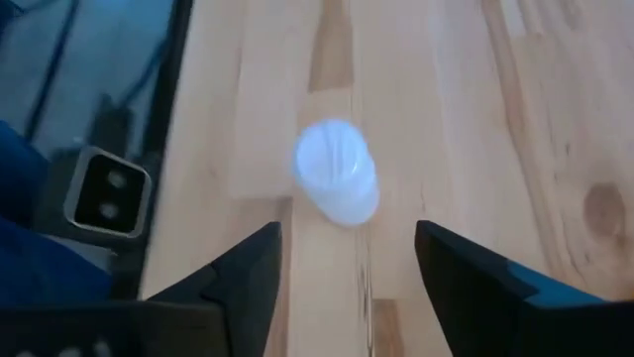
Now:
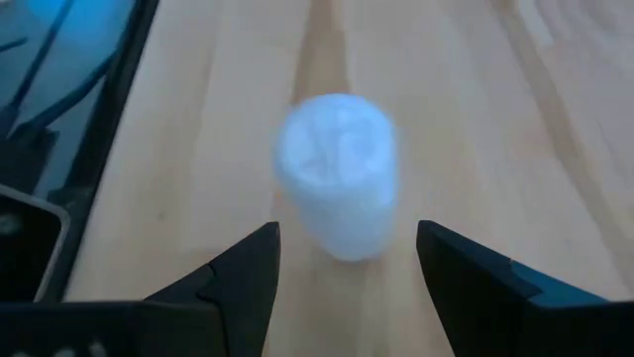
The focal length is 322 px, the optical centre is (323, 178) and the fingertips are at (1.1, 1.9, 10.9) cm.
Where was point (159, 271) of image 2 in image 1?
[216, 213]
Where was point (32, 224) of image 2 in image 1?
[129, 180]
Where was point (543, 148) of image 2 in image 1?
[499, 126]
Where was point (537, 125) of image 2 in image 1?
[497, 107]
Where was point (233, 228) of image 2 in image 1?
[266, 183]
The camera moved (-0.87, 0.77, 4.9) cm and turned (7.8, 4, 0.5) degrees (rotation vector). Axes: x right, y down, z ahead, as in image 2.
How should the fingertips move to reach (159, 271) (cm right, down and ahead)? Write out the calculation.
Same point in image 1: (216, 213)
Lens distortion: small
With the camera's turn undone = (216, 213) rotated by (-7.8, -4, -0.5) degrees = (188, 261)
Parallax in x = 188 - 159 = 29 px
Pixels from centre = 188 - 323 = -135 px
Depth = (focal length · move right - pixels from centre · move ahead) / parallax = (322 · (-0.87) - (-135) · 4.9) / 29 = (-280.14 - (-661.5)) / 29 = 381.36 / 29 = 13.2 cm
Right of the camera = (x - centre x) · depth / focal length = (159 - 323) · 13.2 / 322 = -6.7 cm
Down from the camera = (y - centre y) · depth / focal length = (271 - 178) · 13.2 / 322 = 3.8 cm
Offset = (right, down, depth) - fingertips = (-6.7, 3.8, 13.2) - (1.1, 1.9, 10.9) = (-7.8, 1.9, 2.3) cm
If I closed now, would that point be between the fingertips? no
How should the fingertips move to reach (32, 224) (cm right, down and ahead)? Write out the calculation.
Same point in image 1: (129, 180)
Lens distortion: small
With the camera's turn undone = (129, 180) rotated by (-7.8, -4, -0.5) degrees = (95, 227)
Parallax in x = 95 - 32 = 63 px
Pixels from centre = 95 - 323 = -228 px
Depth = (focal length · move right - pixels from centre · move ahead) / parallax = (322 · (-0.87) - (-228) · 4.9) / 63 = (-280.14 - (-1117.2)) / 63 = 837.06 / 63 = 13.3 cm
Right of the camera ≈ -12.2 cm
Down from the camera ≈ 1.9 cm
Offset = (right, down, depth) - fingertips = (-12.2, 1.9, 13.3) - (1.1, 1.9, 10.9) = (-13.3, 0.0, 2.4) cm
If I closed now, would that point be between the fingertips? no
